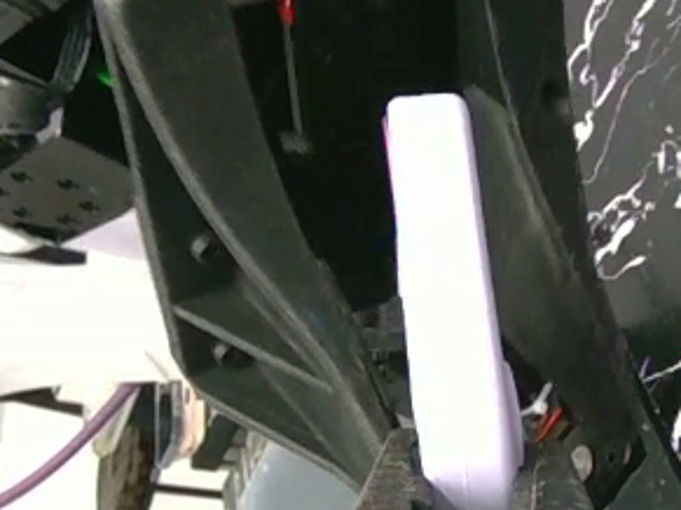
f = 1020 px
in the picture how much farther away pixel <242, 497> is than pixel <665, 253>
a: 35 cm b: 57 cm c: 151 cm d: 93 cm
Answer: b
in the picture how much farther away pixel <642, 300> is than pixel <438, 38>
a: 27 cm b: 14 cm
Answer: a
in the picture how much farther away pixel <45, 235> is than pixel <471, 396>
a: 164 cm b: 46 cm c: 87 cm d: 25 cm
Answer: d
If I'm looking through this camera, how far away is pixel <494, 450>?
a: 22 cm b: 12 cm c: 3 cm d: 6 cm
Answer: b
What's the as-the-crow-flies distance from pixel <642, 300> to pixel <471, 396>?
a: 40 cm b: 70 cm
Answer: a
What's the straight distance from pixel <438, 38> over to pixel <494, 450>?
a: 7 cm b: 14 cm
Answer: b
